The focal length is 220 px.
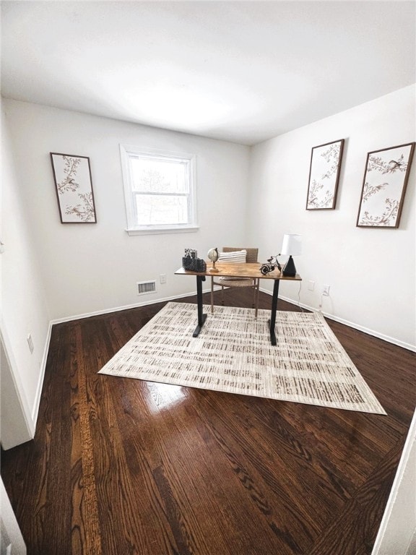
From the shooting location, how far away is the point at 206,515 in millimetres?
984

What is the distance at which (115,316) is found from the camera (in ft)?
9.71

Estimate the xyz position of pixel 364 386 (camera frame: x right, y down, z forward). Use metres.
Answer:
(1.23, 0.85, 1.71)

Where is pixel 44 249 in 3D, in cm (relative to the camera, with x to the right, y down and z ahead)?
(-191, -32, 254)

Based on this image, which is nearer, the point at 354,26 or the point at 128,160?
the point at 354,26

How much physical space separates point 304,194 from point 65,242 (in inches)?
124

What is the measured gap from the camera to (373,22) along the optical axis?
1296mm

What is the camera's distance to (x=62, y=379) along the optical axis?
1820mm

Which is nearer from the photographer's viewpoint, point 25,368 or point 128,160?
point 25,368

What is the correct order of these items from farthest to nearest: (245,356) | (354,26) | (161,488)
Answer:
(245,356) > (354,26) > (161,488)

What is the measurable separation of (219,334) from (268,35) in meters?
2.43

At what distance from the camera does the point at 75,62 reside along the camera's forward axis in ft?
5.32

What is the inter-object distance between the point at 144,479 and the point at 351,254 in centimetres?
281

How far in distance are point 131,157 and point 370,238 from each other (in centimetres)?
306

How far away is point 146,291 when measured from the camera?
3311 mm

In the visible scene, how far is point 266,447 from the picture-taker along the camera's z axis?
1274mm

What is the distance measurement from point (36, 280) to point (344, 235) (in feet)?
11.5

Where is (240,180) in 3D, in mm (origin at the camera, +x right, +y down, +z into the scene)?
(574, -1696, 3805)

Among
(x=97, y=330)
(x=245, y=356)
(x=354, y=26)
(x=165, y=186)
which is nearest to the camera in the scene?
(x=354, y=26)

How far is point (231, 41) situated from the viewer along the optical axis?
144 cm

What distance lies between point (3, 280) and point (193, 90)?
85.7 inches

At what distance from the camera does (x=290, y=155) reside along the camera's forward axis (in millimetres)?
3090

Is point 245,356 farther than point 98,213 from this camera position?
No
